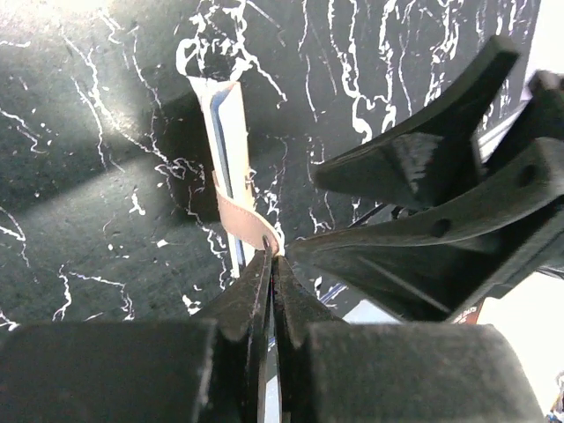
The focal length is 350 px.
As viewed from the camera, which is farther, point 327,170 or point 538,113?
point 327,170

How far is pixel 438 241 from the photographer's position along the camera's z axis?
0.429 ft

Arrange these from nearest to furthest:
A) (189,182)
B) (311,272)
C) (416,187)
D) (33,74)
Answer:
(33,74) < (416,187) < (189,182) < (311,272)

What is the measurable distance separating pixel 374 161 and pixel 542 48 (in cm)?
53.1

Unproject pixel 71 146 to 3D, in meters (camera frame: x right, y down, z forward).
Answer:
(-0.111, -0.037, 0.187)

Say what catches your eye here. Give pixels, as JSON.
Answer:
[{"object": "card holder", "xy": [225, 123]}]

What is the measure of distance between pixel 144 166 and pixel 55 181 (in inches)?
1.93

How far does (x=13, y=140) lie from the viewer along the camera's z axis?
17.0cm

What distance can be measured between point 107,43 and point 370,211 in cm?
30.1

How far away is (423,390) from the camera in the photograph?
30mm

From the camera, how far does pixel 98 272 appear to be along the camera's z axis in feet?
0.72

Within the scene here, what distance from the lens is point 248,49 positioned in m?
0.23

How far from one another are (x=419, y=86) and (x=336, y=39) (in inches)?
5.57

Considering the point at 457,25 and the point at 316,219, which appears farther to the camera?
the point at 457,25

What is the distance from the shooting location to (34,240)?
19.2 centimetres

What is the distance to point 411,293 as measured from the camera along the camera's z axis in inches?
6.56

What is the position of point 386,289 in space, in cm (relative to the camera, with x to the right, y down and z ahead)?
(5.5, 3.8, 17.2)

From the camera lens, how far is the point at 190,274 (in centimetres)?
26.8
